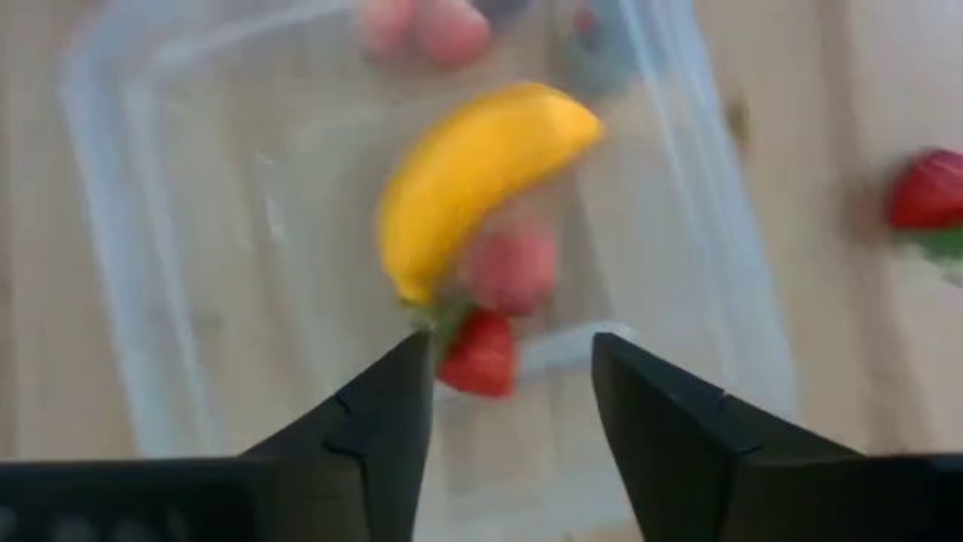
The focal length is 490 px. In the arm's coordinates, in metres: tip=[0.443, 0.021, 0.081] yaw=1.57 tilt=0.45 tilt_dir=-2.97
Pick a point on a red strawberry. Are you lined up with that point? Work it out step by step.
Red strawberry: at (480, 357)
Spot straight below the gripper: (525, 333)
Error right in the picture ≈ -0.015 m
Error up in the picture ≈ -0.006 m
Picture right, in the arm's axes = (cos(yaw), sin(yaw)) = (cos(1.57), sin(1.57)) = (0.001, 1.000)
Picture up, in the arm's axes = (-sin(yaw), cos(yaw)) = (-1.000, 0.001)
Move = error right × picture right + error up × picture up = -0.015 × (0.001, 1.000) + (-0.006) × (-1.000, 0.001) = (0.006, -0.015) m
New position = tip + move = (0.443, 0.021) + (0.006, -0.015) = (0.449, 0.006) m
Distance to move = √(0.006² + (-0.015)²) = 0.016 m
Lined up (within 0.02 m)? 0.016 < 0.02, so yes
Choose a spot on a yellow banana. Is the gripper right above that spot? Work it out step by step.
Yellow banana: at (474, 179)
Spot straight below the gripper: (525, 333)
Error right in the picture ≈ -0.016 m
Error up in the picture ≈ 0.053 m
Picture right, in the arm's axes = (cos(yaw), sin(yaw)) = (cos(1.57), sin(1.57)) = (0.001, 1.000)
Picture up, in the arm's axes = (-sin(yaw), cos(yaw)) = (-1.000, 0.001)
Move = error right × picture right + error up × picture up = -0.016 × (0.001, 1.000) + 0.053 × (-1.000, 0.001) = (-0.053, -0.016) m
New position = tip + move = (0.443, 0.021) + (-0.053, -0.016) = (0.390, 0.005) m
Distance to move = √((-0.053)² + (-0.016)²) = 0.055 m
Lined up (within 0.02 m)? 0.055 ≥ 0.02, so no
